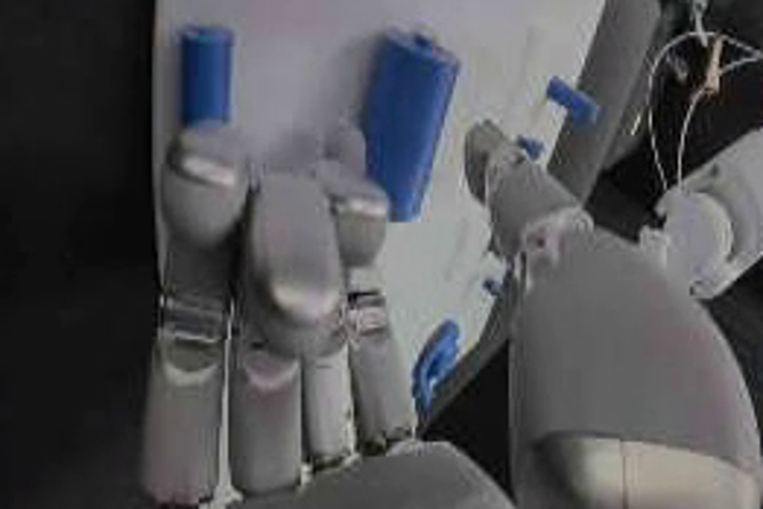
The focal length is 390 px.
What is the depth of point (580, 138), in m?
0.51
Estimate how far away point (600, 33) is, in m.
0.39
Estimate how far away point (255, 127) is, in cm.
12.8
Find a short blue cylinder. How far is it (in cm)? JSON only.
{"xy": [410, 83], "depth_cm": 14.3}
